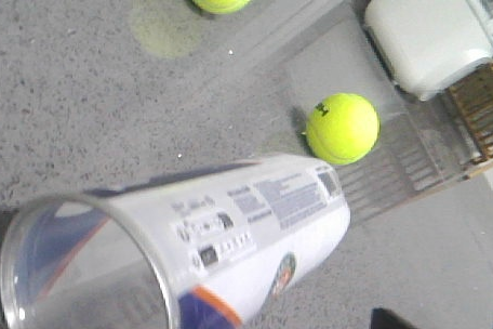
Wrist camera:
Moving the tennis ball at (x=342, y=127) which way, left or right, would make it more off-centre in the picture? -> right
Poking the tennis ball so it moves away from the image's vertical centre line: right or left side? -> left
